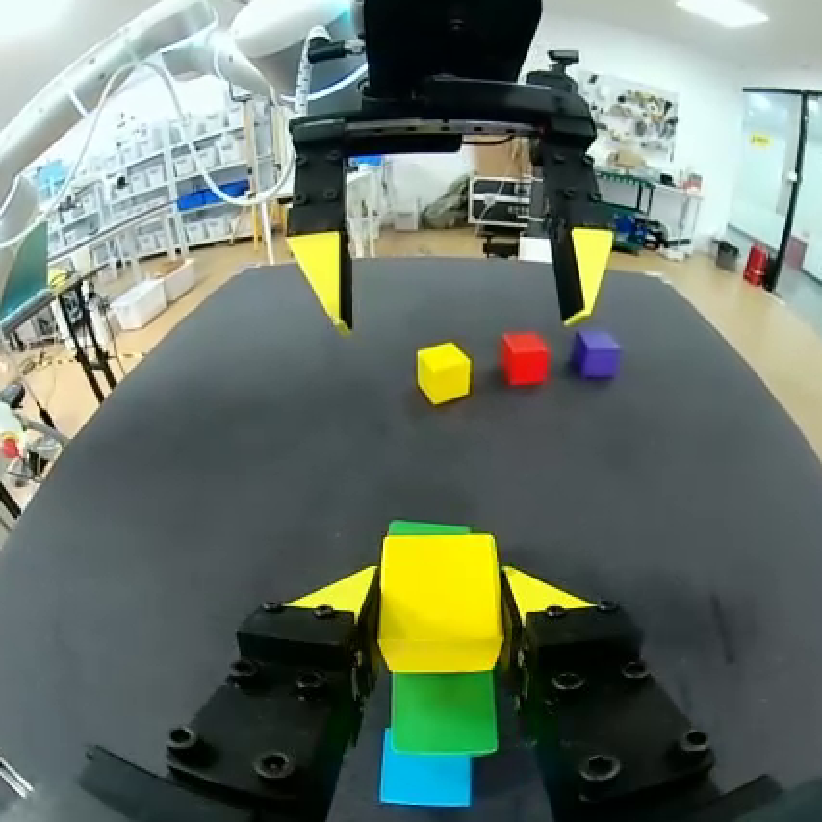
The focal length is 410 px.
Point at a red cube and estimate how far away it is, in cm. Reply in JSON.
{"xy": [522, 353], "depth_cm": 30.6}
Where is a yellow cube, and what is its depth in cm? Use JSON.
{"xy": [445, 370], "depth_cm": 28.8}
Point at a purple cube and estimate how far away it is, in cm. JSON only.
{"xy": [593, 357], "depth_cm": 32.1}
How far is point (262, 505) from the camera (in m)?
0.221
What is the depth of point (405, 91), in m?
0.133
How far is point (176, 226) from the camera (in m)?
3.260
